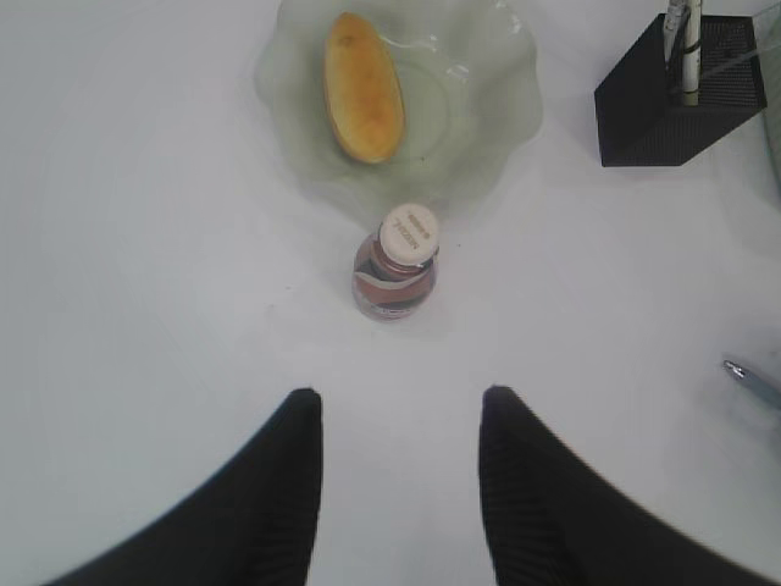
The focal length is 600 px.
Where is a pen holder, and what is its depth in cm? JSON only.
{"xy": [649, 128], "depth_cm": 44.6}
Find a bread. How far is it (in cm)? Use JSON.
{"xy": [364, 103], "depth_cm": 43.9}
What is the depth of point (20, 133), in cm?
47.7
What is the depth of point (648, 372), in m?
0.480
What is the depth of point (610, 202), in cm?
50.8
